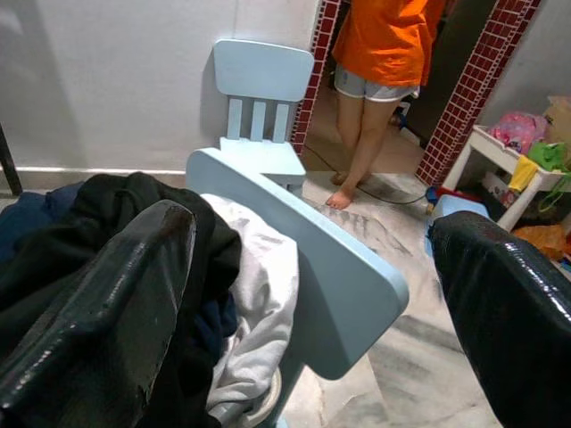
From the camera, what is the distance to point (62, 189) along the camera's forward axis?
407mm

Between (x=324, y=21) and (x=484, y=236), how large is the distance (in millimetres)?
1425

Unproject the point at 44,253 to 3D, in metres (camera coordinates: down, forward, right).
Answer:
(0.031, 0.256, -0.171)

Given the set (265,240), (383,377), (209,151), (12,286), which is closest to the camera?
(12,286)

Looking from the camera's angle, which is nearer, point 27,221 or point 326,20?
point 27,221

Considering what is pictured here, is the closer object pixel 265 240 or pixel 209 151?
pixel 265 240

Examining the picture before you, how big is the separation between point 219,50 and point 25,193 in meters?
0.993

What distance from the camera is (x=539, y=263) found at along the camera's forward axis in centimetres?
6.8

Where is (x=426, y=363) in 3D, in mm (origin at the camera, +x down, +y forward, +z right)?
(473, 1097, 441)

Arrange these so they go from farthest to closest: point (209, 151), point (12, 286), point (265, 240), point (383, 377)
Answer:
point (383, 377) > point (209, 151) > point (265, 240) > point (12, 286)

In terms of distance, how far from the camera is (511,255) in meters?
0.070

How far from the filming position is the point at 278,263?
40.6cm

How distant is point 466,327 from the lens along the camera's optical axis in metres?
0.083

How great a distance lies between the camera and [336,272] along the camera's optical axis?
1.378 feet

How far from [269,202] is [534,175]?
1.552 metres

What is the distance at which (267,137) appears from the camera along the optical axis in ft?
4.856

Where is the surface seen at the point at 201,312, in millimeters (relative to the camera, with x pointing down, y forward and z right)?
(91, 318, -73)

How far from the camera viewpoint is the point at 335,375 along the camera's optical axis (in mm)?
449

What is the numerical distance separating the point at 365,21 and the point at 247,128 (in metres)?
0.583

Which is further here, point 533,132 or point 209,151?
point 533,132

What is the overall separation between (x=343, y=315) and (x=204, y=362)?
7.81 inches

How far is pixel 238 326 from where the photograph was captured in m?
0.364

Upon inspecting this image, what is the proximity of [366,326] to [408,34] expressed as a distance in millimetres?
1182
